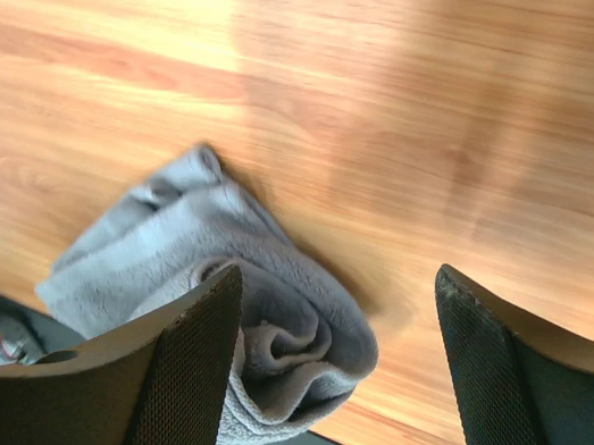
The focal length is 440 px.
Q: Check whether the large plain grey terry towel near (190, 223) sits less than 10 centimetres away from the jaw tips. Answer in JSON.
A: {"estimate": true}
